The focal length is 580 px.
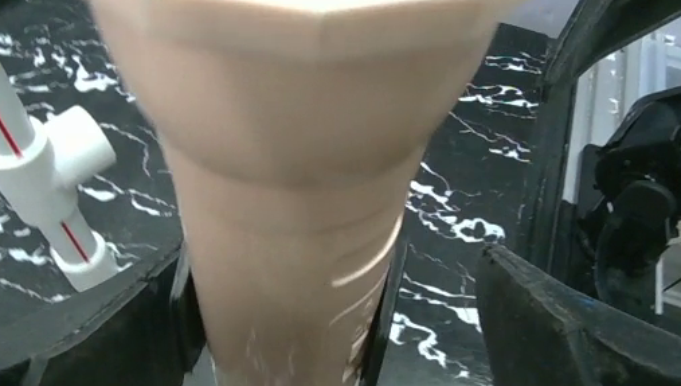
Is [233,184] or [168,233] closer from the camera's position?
[233,184]

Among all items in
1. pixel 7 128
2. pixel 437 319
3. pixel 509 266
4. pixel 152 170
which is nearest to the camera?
pixel 509 266

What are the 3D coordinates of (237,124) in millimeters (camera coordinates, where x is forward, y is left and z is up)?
(55, 10, 7)

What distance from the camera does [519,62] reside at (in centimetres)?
60.4

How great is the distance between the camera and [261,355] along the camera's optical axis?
97 millimetres

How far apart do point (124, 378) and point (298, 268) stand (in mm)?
45

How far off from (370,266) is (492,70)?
0.55 meters

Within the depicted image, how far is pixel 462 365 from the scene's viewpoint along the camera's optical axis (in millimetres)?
422

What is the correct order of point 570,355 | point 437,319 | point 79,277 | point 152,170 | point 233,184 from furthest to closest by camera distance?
point 152,170 > point 437,319 > point 79,277 > point 570,355 > point 233,184

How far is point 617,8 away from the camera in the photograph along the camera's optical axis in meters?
0.20

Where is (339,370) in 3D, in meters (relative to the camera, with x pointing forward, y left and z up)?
(0.106, 0.000, -0.032)

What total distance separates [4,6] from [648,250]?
0.65 metres

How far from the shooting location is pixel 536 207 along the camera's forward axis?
50.4 centimetres

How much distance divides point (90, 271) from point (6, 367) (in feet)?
1.15

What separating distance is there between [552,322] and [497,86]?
0.52 m

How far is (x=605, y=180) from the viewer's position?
0.41 m

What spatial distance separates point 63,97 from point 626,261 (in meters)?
0.51

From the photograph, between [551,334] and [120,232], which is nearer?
[551,334]

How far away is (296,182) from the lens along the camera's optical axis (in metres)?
0.06

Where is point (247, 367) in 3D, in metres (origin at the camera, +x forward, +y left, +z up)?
(0.102, 0.016, -0.031)

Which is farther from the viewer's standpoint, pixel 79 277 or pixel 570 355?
pixel 79 277

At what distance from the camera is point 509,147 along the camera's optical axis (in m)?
0.54

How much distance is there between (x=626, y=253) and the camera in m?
0.45
